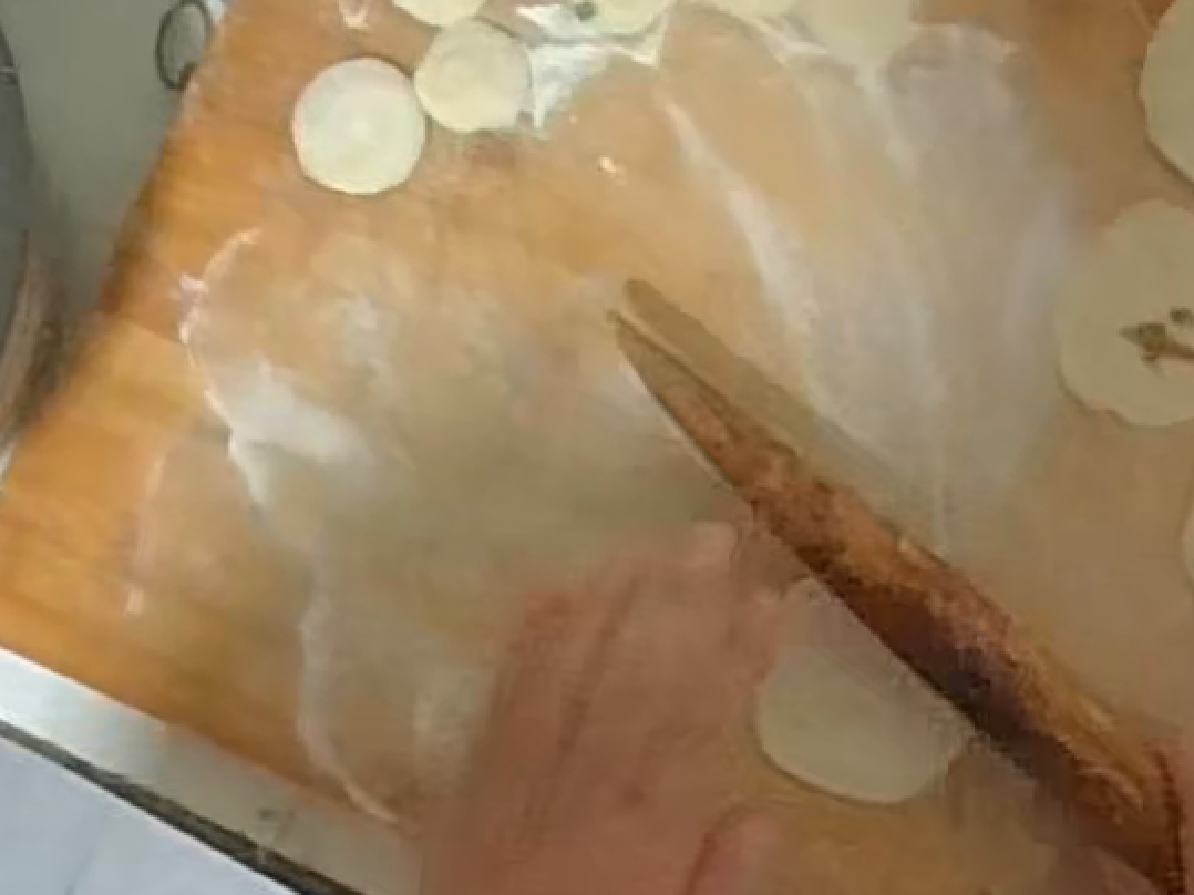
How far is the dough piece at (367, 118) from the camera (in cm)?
50.0
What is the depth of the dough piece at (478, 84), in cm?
50.5
